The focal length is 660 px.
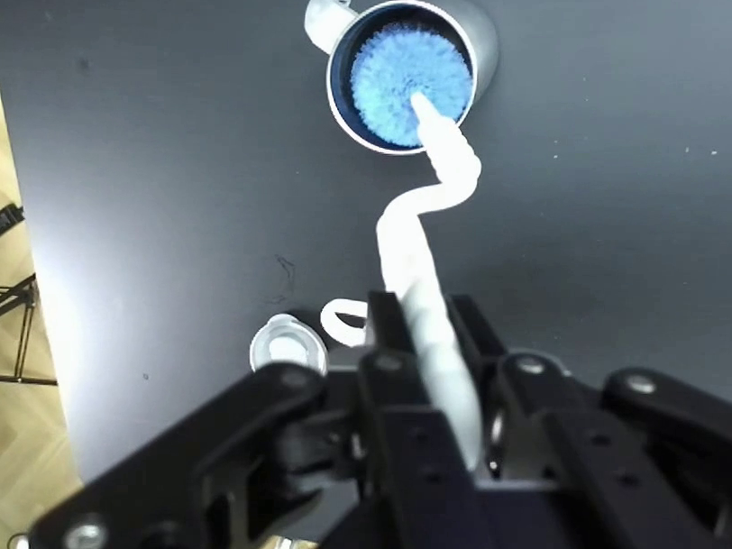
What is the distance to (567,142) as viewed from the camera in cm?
58.8

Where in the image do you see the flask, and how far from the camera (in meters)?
(486,41), 0.531 meters

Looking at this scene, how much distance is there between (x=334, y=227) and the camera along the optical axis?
26.07 inches

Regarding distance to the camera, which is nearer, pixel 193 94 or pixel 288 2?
pixel 288 2

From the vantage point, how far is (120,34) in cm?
63.7

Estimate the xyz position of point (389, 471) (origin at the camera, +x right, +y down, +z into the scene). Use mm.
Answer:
(3, 27, 91)

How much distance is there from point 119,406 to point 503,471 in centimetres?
77.2

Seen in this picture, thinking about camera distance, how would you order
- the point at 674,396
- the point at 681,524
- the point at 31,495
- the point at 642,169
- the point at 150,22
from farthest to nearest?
the point at 31,495, the point at 150,22, the point at 642,169, the point at 674,396, the point at 681,524

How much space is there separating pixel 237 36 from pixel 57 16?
198 mm

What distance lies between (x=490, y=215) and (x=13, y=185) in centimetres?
141.1

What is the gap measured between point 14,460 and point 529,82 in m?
1.937

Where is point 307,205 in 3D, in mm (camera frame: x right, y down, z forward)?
(-59, -69, 660)

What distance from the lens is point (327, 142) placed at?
0.632m

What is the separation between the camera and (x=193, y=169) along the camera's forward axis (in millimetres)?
672

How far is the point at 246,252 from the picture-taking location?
694 millimetres

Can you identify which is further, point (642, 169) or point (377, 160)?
point (377, 160)

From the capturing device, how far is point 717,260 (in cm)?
60.0

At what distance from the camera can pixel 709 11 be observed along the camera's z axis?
533 millimetres
